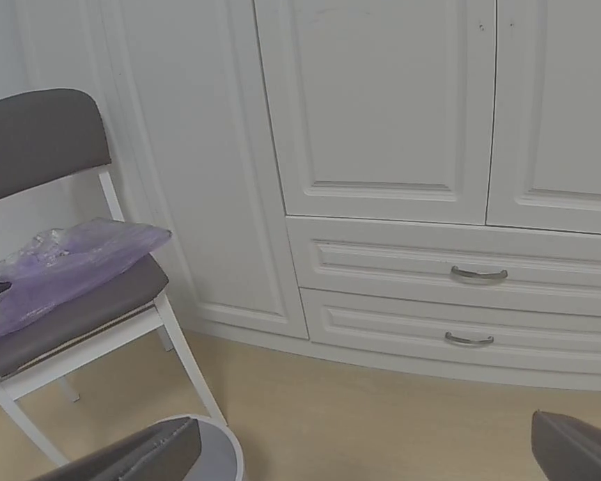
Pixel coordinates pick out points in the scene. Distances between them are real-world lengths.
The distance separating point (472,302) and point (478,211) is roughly 0.202 metres.
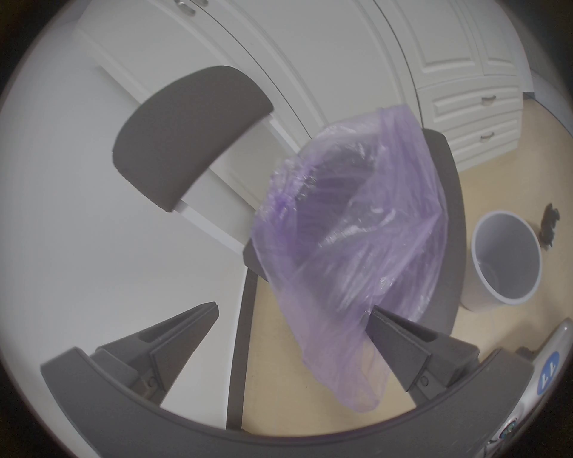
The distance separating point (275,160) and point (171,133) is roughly 0.377 metres.
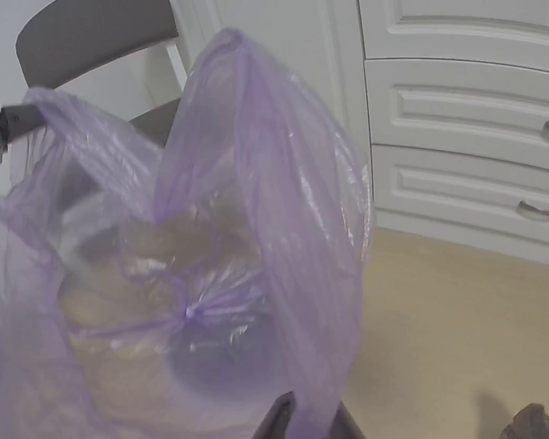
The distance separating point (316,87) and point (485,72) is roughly 0.340 metres.
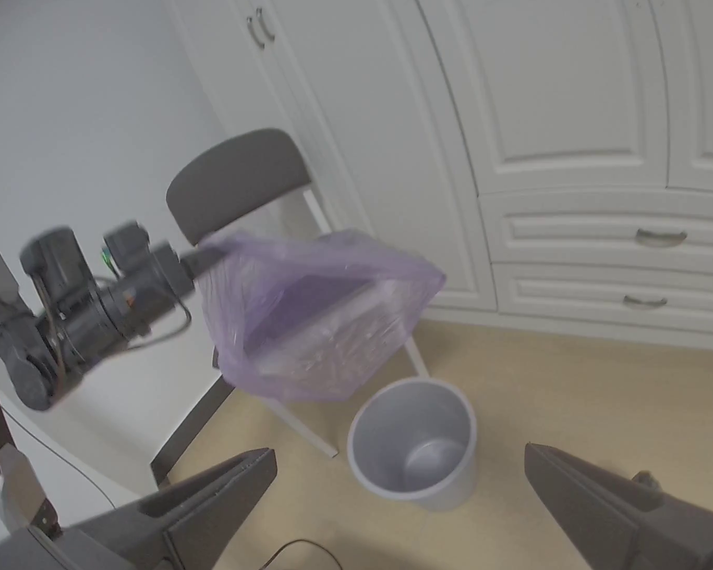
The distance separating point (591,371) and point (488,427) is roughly 0.315 metres.
